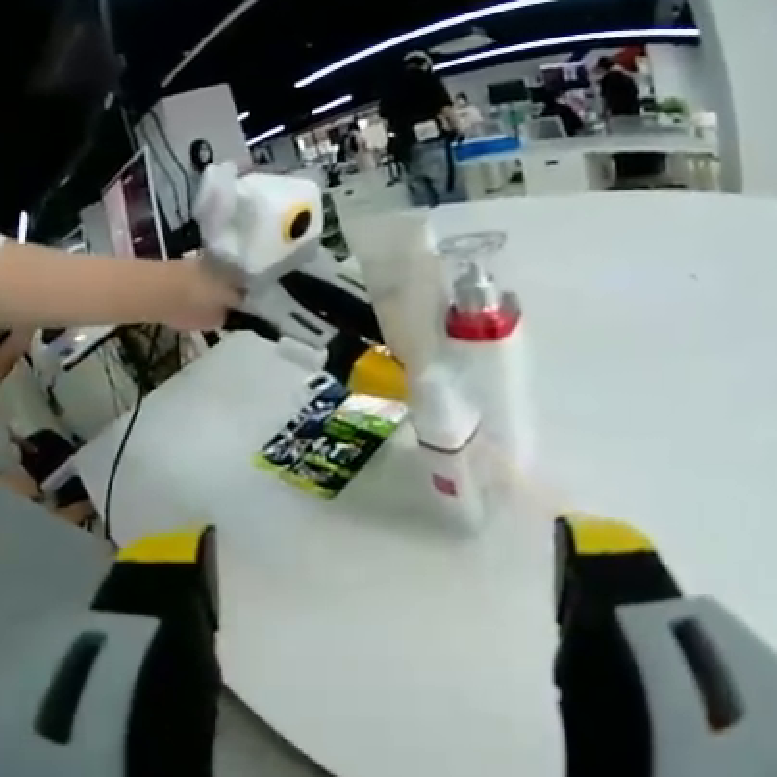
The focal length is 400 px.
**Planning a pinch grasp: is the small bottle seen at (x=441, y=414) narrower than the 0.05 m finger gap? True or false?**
true

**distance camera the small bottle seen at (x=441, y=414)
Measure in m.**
approx. 0.191 m

